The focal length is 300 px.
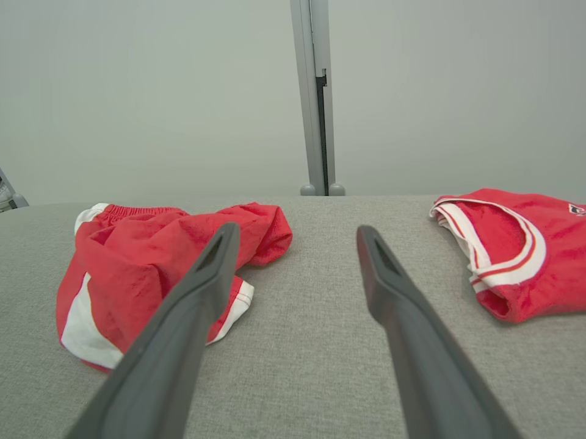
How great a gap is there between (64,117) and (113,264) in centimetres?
81.8

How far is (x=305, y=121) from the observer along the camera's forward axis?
65.1 centimetres

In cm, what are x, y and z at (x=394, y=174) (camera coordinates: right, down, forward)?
(23.1, -10.5, 67.5)

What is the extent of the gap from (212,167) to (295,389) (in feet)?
2.128

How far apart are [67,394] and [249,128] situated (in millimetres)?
581

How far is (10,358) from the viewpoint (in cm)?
24.8

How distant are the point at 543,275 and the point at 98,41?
869 mm

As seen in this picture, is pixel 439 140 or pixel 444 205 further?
pixel 439 140

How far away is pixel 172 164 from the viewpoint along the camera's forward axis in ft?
2.566

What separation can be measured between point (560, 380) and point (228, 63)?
684mm

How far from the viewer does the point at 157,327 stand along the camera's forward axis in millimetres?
68

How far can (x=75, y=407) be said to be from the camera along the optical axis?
20.6 centimetres

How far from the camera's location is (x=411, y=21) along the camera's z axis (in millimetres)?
511

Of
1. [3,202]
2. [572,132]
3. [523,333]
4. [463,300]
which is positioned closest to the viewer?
[523,333]

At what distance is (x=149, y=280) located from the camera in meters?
0.182

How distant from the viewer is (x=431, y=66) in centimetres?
54.2

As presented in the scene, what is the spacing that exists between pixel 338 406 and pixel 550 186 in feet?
2.313

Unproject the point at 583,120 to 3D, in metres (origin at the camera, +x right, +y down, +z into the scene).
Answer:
(0.557, -0.190, 0.531)

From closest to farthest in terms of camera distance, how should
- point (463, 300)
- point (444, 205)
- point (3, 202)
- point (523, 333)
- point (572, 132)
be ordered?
point (523, 333), point (463, 300), point (444, 205), point (572, 132), point (3, 202)

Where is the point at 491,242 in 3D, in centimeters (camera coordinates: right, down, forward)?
(18.4, 2.1, 26.8)

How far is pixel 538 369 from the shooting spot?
0.187 m

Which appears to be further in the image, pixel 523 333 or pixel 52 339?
pixel 52 339

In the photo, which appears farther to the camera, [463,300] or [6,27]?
[6,27]
